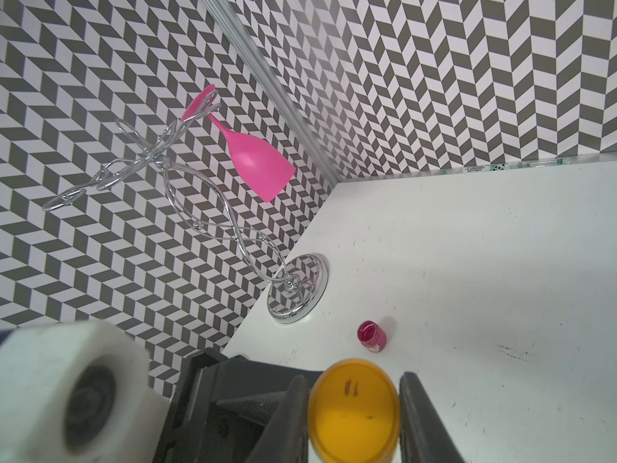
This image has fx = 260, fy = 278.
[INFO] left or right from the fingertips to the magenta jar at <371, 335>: right
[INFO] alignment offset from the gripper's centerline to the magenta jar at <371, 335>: 3.8 centimetres right, 18.3 centimetres down
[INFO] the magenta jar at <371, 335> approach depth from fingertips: 20.9 centimetres
